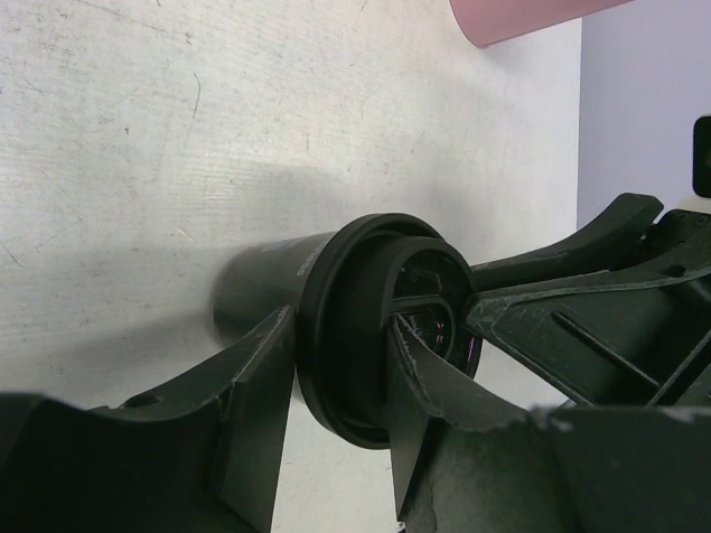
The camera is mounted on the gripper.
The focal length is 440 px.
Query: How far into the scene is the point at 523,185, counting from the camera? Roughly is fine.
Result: about 46 cm
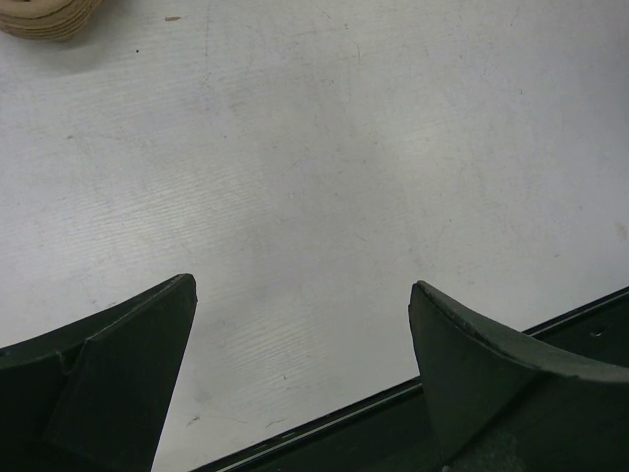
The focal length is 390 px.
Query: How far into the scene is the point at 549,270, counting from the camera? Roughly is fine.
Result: about 38 cm
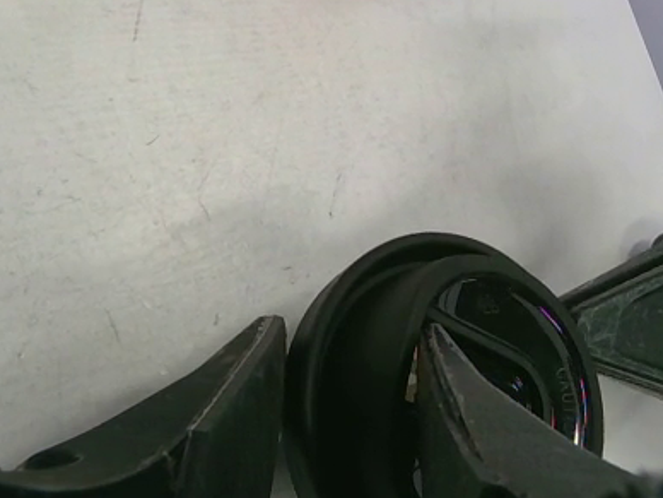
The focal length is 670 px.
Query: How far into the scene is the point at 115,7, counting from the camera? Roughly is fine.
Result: about 23 cm
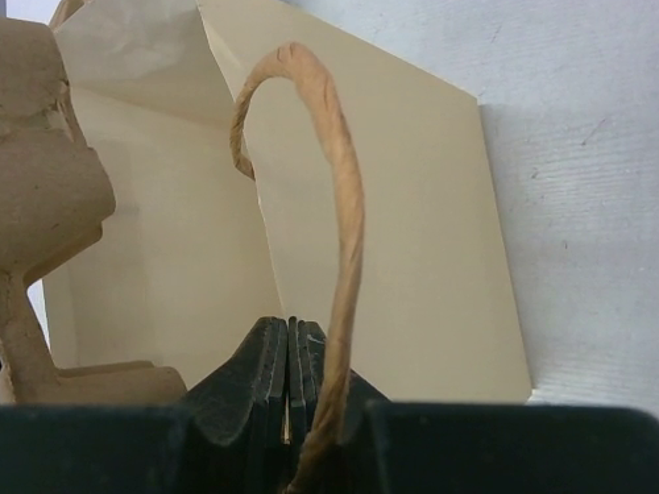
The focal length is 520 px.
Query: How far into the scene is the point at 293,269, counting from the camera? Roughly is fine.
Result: about 16 cm
